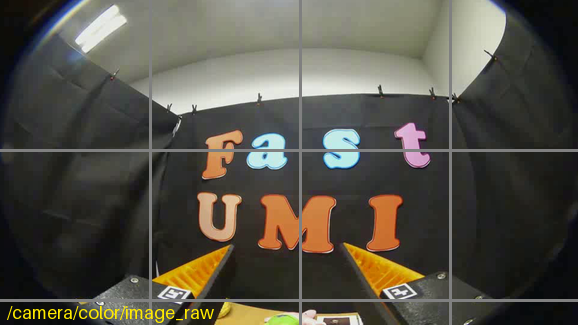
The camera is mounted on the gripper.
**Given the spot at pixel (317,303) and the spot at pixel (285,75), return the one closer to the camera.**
The spot at pixel (317,303)

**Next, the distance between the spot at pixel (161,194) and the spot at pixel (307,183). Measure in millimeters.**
~1009 mm

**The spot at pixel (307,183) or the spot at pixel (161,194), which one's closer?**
The spot at pixel (307,183)

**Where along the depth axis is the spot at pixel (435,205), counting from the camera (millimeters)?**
~756 mm

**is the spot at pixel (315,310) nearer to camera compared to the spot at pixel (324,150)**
Yes

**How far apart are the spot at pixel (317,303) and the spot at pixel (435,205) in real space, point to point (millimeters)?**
~779 mm

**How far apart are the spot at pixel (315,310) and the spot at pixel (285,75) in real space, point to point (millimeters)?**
~2810 mm

